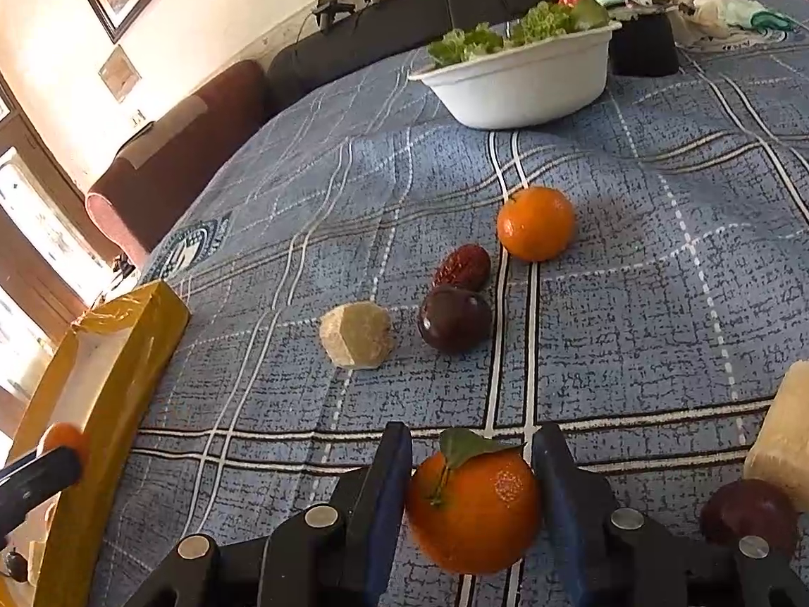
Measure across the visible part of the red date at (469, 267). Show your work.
Physical size ≈ 2.2 cm
Endpoints: (441, 263), (490, 270)
Apparent size = √((490 - 441)² + (270 - 263)²) = 49 px
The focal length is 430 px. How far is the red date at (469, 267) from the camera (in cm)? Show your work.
Depth = focal length · physical size / apparent size = 430 · 2.2 / 49 = 19.3 cm
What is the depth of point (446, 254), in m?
0.22
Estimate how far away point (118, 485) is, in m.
0.21
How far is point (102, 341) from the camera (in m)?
0.35
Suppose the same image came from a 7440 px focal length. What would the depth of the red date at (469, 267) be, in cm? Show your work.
Depth = focal length · physical size / apparent size = 7440 · 2.2 / 49 = 334.0 cm
